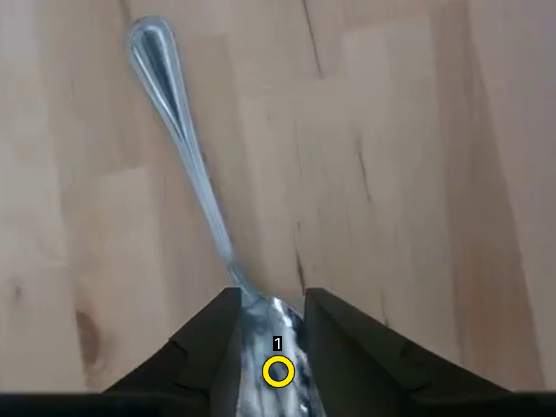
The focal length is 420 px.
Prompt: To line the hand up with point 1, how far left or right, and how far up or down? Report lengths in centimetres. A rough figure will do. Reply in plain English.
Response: That's 1 cm to the right and 4 cm down.

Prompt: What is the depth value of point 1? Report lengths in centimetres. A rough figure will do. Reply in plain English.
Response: Depth: 15 cm.

